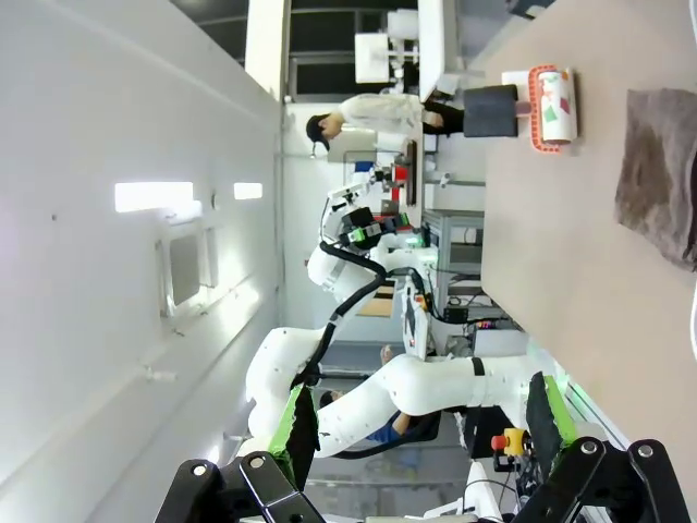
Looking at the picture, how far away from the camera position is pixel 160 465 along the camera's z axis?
244.2 cm

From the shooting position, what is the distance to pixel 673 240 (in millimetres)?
283

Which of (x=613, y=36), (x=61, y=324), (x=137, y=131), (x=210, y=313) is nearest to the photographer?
(x=613, y=36)

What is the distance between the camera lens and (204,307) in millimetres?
3374

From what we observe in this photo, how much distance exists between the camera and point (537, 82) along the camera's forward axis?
479mm

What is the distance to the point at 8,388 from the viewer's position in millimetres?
1193

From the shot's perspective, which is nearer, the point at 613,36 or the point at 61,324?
the point at 613,36

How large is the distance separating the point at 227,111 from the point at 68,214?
2532mm

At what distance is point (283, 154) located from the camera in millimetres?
5918

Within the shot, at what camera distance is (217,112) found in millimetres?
3502

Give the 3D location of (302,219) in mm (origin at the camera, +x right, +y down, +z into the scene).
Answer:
(-619, -828, 6007)

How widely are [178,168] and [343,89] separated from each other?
3.986 meters

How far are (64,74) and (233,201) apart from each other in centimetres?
266.3

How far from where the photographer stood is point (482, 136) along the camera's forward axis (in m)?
0.551

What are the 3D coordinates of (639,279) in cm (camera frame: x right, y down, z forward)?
(32.8, 0.6, 35.3)

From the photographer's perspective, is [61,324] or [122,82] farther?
[122,82]

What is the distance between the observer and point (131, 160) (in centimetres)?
218.9

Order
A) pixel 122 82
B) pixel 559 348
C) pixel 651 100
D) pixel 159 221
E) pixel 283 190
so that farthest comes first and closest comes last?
pixel 283 190 → pixel 159 221 → pixel 122 82 → pixel 559 348 → pixel 651 100

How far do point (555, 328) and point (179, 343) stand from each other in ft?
9.370

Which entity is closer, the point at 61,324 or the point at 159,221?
the point at 61,324

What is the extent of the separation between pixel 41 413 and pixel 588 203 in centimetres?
210.2

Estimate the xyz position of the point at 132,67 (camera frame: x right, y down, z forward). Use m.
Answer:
(-1.337, -1.314, 2.040)

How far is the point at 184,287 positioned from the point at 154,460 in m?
1.335
